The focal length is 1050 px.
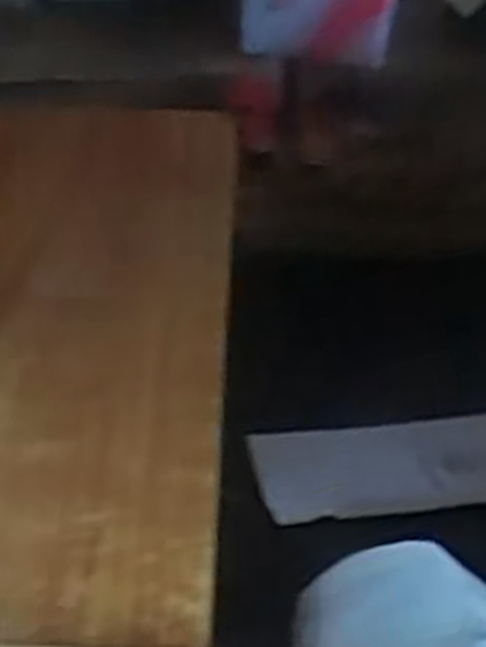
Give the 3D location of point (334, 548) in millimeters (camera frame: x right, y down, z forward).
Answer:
(114, 283, 1335)

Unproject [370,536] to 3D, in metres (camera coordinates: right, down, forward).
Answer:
(0.160, 0.270, 1.353)

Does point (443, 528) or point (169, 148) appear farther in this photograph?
point (443, 528)

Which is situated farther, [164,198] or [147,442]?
[164,198]

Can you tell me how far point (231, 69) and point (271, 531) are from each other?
91.5 cm

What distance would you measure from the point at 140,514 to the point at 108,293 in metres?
0.148

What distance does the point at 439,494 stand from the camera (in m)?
1.388

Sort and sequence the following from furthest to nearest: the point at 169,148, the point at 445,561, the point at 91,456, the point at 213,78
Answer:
the point at 213,78
the point at 169,148
the point at 445,561
the point at 91,456

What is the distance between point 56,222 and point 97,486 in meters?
0.197

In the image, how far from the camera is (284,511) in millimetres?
1344

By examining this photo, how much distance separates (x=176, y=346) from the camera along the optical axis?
47.1 cm

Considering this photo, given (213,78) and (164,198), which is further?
(213,78)

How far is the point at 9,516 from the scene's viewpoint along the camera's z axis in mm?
383

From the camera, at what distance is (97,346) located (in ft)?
1.540

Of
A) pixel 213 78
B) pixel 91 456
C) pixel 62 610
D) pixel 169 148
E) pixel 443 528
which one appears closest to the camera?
pixel 62 610

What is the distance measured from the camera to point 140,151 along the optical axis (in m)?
0.604

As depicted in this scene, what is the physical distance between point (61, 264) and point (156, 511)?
6.96 inches

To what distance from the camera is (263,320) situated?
1.797m

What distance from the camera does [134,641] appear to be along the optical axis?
34.9cm

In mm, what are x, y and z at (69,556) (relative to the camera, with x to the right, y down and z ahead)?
(-62, 84, 373)

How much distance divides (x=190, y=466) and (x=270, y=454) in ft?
3.291

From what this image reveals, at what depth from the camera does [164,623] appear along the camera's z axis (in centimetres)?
35.3

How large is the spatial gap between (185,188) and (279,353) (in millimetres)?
1231
